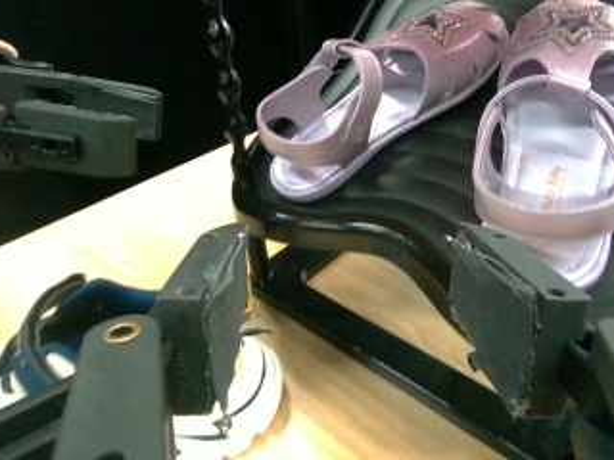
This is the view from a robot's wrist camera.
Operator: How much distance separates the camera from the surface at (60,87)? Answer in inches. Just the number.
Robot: 7.5
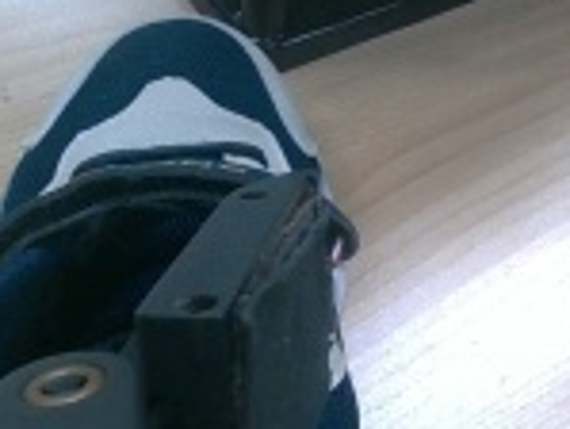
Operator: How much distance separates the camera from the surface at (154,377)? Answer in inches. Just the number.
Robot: 3.2
